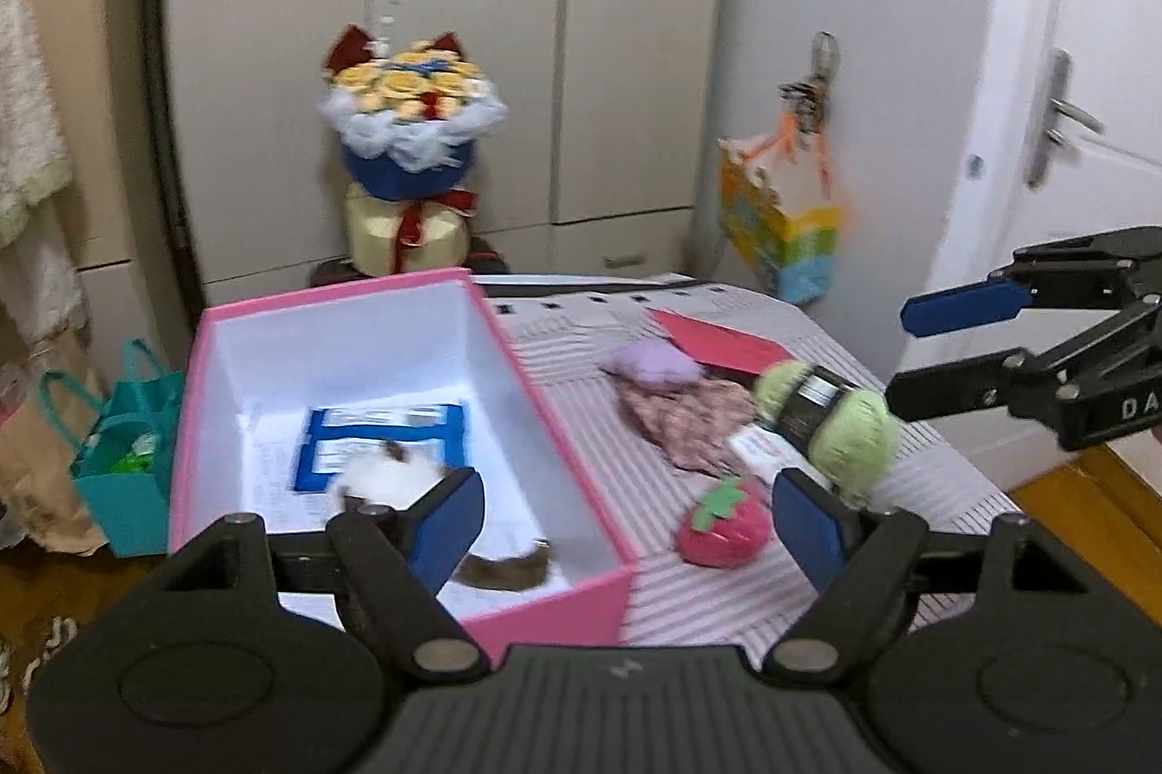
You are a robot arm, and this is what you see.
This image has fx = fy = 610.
Taking x as the pixel column, increasing rightward, which object would argmax over x return: the red strawberry plush or the flower bouquet?
=> the red strawberry plush
If the hand sits mid-frame, which side of it, left or right, has less room to spare because of the green yarn ball?
=> right
Does the flower bouquet miss out on being the more distant of it and the red strawberry plush from the lens?
=> no
Moving the green yarn ball which way, left or right, would make it less off-centre in the picture?
=> left
Which of the green yarn ball or the flower bouquet would a ball rolled straight from the camera at constant speed hit first, if aimed at each in turn?
=> the green yarn ball
